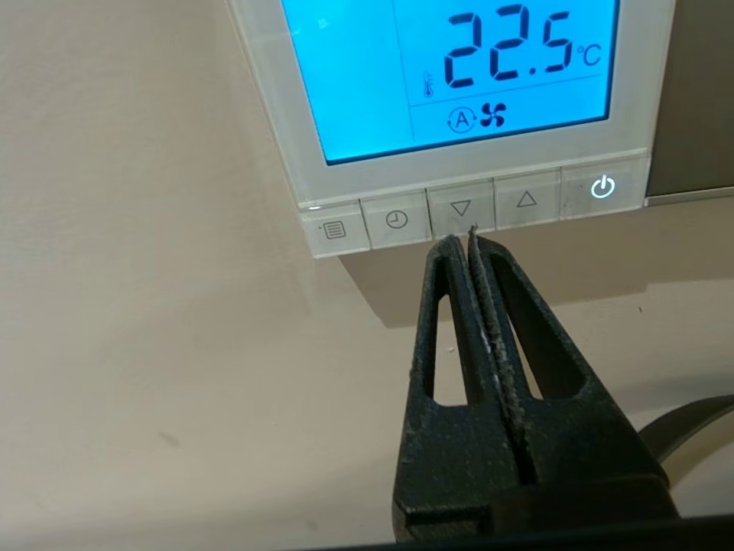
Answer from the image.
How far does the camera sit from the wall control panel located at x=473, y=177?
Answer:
I'd estimate 11.3 centimetres.
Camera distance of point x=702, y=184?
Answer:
Close to 11.3 centimetres.
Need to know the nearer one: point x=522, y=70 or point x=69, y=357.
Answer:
I'd say point x=522, y=70.
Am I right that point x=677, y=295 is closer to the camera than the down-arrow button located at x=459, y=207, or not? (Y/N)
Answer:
N
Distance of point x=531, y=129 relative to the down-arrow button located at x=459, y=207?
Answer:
Around 2.4 centimetres, point to point.
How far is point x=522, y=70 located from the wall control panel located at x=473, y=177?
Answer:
About 2.5 centimetres apart.
